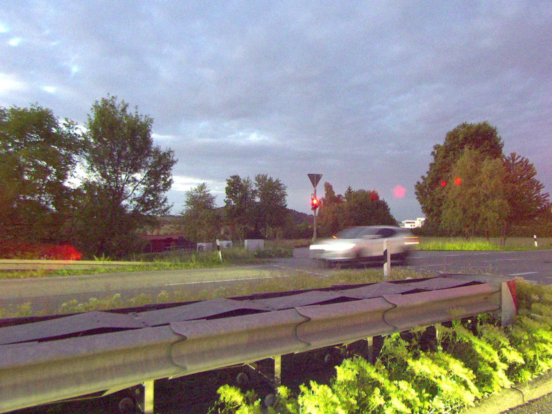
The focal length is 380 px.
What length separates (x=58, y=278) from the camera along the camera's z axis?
11.6 m

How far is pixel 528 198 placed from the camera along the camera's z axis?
3595 cm

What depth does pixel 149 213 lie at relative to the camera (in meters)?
18.5

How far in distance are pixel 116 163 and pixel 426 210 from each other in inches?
1255

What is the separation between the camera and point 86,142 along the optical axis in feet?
51.9

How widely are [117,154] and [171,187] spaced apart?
2.98m

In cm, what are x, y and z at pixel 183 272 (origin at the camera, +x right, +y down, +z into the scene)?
(-323, 220, 1332)

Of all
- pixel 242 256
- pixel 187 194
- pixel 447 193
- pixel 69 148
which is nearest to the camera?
pixel 69 148

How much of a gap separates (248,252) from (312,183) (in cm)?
480

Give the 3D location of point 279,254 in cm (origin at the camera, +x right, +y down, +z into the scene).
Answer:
(17, 243, 2028)

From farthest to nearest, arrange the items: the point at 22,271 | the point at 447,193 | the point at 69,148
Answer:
the point at 447,193 → the point at 69,148 → the point at 22,271

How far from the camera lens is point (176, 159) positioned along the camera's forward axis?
1801 cm

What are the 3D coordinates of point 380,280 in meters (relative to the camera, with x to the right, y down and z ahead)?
(1.70, 1.15, 6.28)

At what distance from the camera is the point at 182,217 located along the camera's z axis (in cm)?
7013

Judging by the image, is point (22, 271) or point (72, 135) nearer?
point (22, 271)

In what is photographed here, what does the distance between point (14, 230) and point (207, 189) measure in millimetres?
58682

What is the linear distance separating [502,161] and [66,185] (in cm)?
3851

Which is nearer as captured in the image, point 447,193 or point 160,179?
point 160,179

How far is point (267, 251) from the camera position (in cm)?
1990

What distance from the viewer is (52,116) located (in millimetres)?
13946

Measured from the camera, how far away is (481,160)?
37.3 meters

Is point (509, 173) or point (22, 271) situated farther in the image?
point (509, 173)

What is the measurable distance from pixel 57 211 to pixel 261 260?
349 inches
